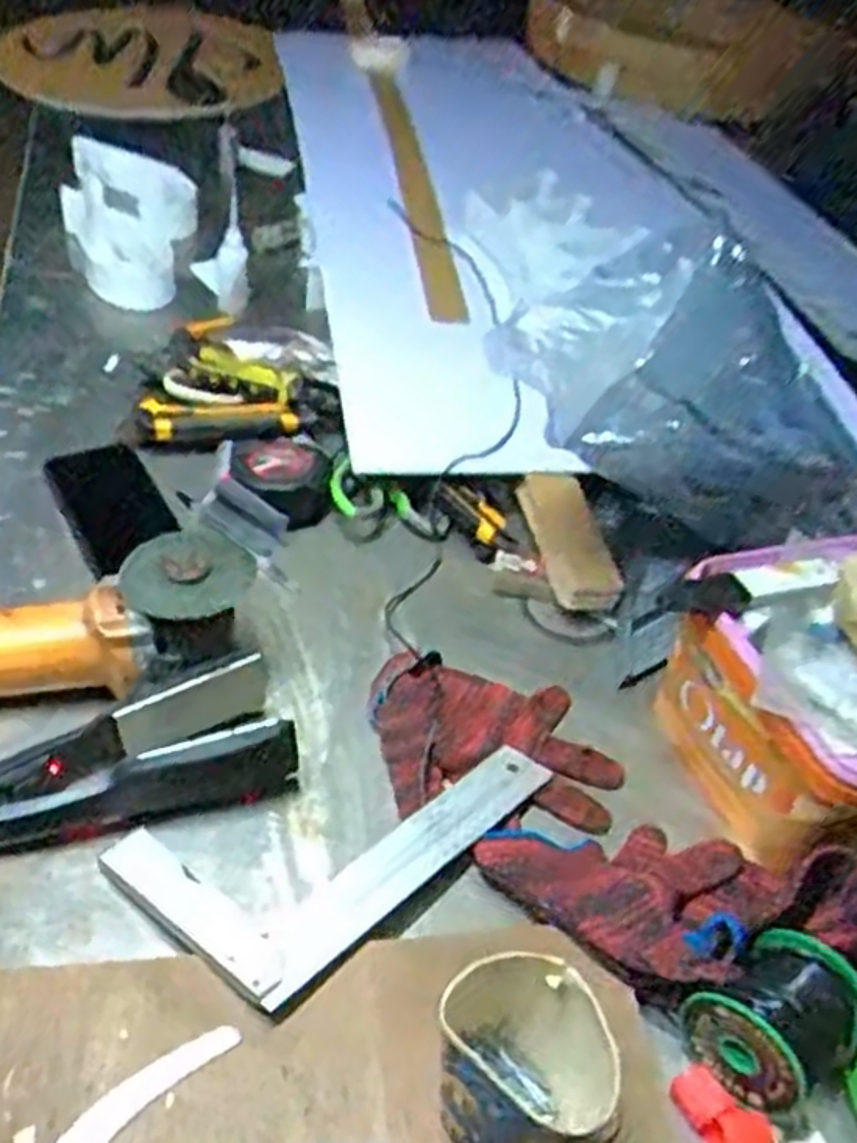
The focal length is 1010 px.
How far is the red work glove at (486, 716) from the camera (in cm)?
68.0
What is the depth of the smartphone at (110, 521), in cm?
82.6
